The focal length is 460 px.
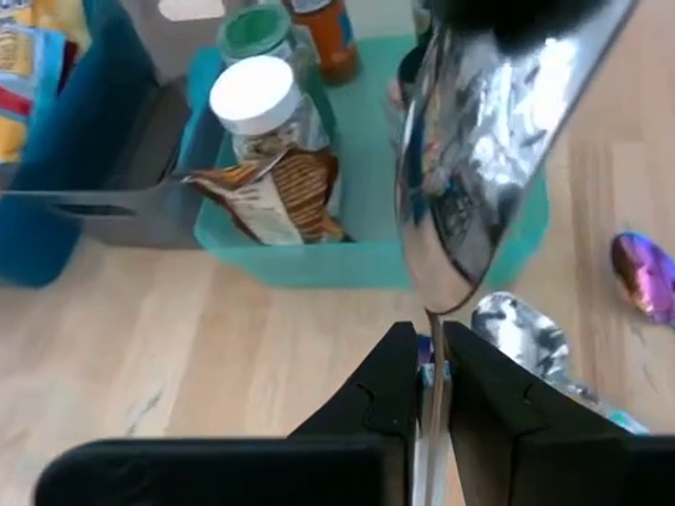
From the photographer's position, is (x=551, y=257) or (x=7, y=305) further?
(x=7, y=305)

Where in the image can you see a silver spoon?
[474,167]

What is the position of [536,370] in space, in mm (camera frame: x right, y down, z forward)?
(100, 59, 219)

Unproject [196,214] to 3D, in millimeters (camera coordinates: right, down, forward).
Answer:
(-86, -24, 288)

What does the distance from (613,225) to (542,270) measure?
0.053 metres

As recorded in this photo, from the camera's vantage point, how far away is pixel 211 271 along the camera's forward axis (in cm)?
32.3

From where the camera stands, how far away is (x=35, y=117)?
14.12 inches

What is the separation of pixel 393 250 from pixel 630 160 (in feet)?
0.587

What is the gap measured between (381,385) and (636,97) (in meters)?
0.327

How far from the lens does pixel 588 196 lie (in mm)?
272

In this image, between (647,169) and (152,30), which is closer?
(647,169)

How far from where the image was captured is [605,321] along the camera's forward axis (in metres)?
0.235

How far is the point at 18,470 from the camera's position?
0.292m

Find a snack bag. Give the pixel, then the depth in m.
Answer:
(272, 183), 0.209 m

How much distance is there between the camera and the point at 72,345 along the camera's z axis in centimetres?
32.6

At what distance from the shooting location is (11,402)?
0.317 meters

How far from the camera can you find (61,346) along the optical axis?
0.328m

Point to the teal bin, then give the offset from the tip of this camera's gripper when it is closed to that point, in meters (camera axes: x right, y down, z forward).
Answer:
[348,260], offset (-0.014, -0.016, 0.132)

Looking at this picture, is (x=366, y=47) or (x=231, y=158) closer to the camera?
(x=231, y=158)

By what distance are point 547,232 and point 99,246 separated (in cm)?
32.2
